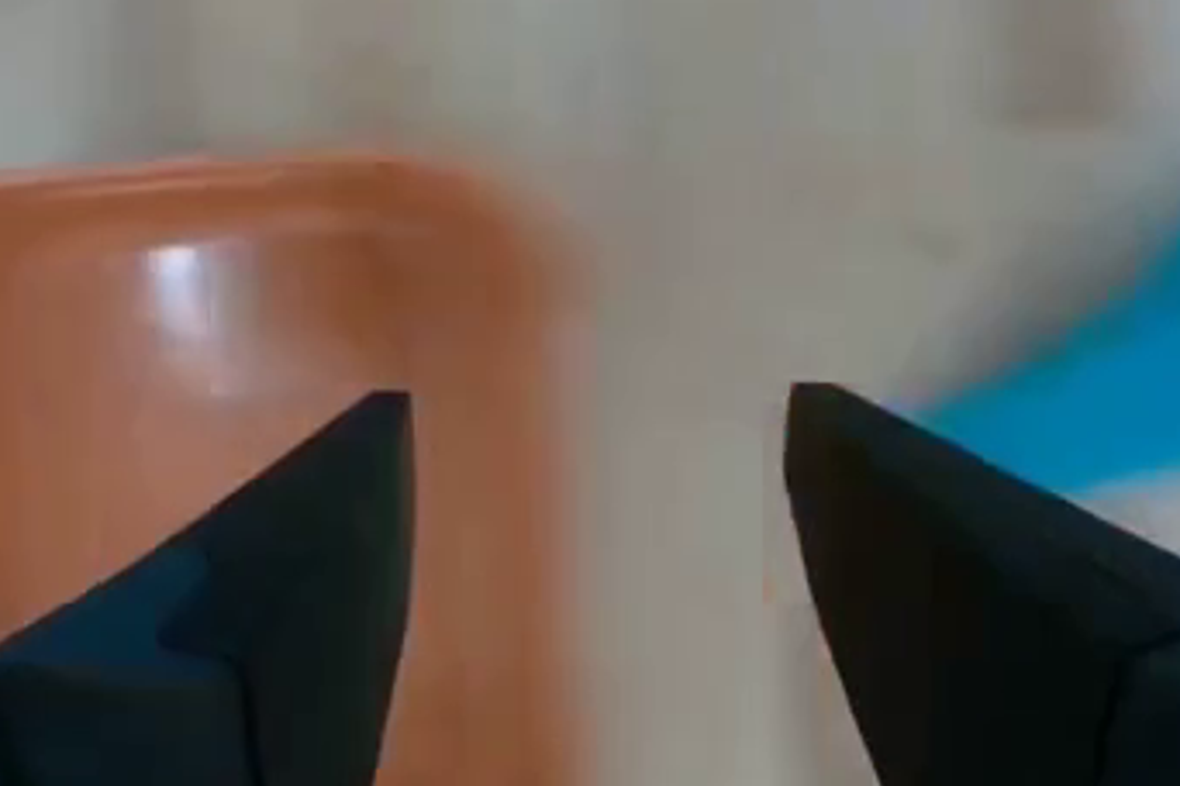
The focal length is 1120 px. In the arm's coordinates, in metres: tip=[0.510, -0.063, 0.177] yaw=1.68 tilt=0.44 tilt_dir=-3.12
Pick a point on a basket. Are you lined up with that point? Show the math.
Basket: at (160, 439)
Where the gripper would land: (518, 379)
Error right in the picture ≈ -0.085 m
Error up in the picture ≈ -0.013 m
Picture right, in the arm's axes = (cos(yaw), sin(yaw)) = (cos(1.68), sin(1.68)) = (-0.109, 0.994)
Picture up, in the arm's axes = (-sin(yaw), cos(yaw)) = (-0.994, -0.109)
Move = error right × picture right + error up × picture up = -0.085 × (-0.109, 0.994) + (-0.013) × (-0.994, -0.109) = (0.022, -0.083) m
Target = tip + move = (0.510, -0.063) + (0.022, -0.083) = (0.532, -0.146) m
Distance to move = √(0.022² + (-0.083)²) = 0.086 m
Lined up (within 0.02 m)? 0.086 ≥ 0.02, so no
